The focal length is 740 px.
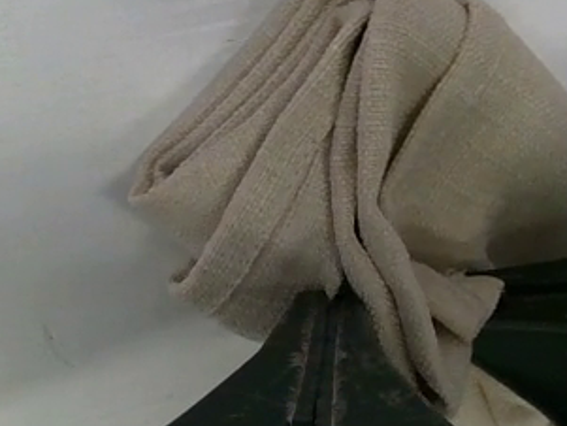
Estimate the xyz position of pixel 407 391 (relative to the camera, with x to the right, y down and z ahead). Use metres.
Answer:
(0.016, 0.023, 0.092)

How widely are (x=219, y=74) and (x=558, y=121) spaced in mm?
75

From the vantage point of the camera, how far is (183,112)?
0.143 meters

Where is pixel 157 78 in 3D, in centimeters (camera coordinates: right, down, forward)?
(-2.3, -2.5, 13.9)

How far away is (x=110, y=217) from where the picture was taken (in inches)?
5.76

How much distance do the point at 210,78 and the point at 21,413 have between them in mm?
78

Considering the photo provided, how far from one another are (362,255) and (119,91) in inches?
2.13

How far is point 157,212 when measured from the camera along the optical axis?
14.2 cm

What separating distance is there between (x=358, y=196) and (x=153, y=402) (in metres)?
0.066

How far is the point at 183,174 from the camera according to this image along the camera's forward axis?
0.138 metres

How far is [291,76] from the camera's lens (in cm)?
13.7

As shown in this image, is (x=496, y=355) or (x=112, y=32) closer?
(x=112, y=32)

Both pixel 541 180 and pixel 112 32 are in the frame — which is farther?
pixel 541 180

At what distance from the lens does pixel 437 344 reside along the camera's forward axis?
0.143 metres

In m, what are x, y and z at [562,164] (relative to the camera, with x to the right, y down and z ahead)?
(0.064, -0.011, 0.163)

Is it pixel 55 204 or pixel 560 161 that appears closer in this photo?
pixel 55 204

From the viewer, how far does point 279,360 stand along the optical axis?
10.6cm

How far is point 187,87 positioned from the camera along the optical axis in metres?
0.142

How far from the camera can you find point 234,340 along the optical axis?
166 mm

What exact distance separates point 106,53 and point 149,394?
0.074 meters

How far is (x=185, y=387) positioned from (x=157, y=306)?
0.022 m
